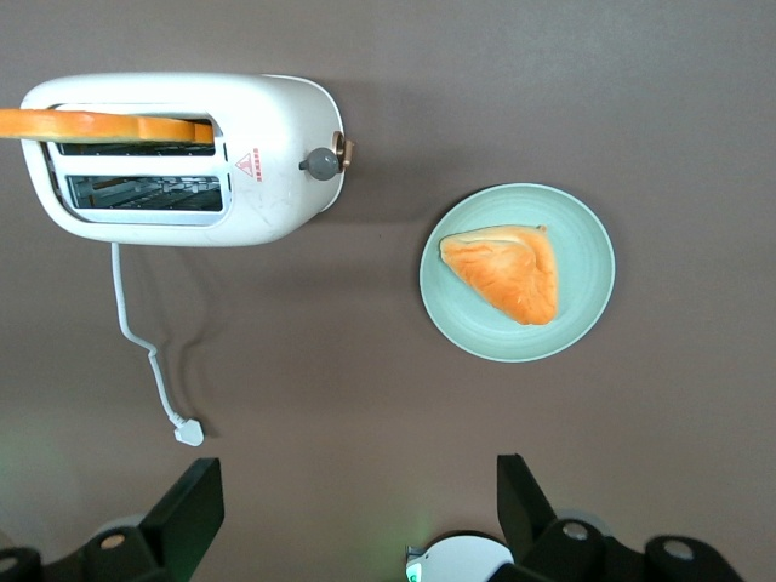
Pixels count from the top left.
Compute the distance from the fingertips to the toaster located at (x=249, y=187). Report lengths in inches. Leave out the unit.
9.9
